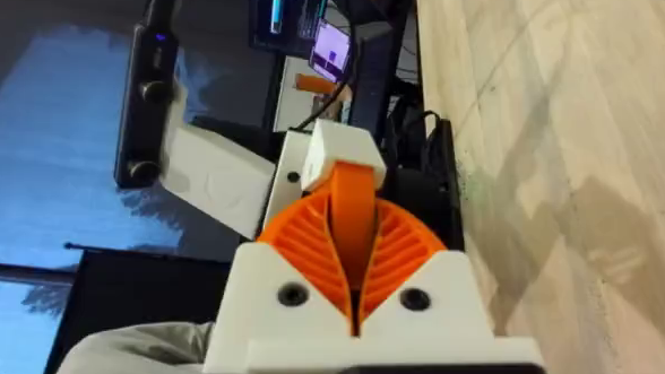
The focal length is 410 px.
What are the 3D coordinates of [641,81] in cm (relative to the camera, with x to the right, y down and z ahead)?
(17.5, -6.0, 22.7)

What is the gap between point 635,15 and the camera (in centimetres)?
23.8

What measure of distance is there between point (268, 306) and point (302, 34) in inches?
53.93

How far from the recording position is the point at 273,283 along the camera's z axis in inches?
5.27

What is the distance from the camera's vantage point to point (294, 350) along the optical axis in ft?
0.34

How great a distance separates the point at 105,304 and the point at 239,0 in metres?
1.40

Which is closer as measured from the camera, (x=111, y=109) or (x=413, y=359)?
(x=413, y=359)

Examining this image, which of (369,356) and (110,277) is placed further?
(110,277)

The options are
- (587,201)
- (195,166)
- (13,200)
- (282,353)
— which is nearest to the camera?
(282,353)

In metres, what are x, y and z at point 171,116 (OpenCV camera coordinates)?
(-0.109, -0.048, 0.284)

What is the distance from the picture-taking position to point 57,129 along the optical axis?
5.693ft

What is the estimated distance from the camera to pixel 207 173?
0.29 m

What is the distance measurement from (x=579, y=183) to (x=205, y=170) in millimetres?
248

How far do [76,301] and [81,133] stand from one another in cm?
76.7

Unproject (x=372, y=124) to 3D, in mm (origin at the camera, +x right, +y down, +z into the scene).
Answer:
(80, -123, 814)

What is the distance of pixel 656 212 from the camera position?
207mm

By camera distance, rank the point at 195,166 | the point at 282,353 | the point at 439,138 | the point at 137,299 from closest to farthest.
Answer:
1. the point at 282,353
2. the point at 195,166
3. the point at 439,138
4. the point at 137,299

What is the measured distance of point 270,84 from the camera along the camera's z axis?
1938 mm

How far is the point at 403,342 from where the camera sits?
0.11 metres

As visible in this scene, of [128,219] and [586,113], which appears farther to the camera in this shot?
[128,219]

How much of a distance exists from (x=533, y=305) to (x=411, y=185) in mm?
164

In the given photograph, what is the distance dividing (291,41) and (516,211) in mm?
1241

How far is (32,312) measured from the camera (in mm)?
1679
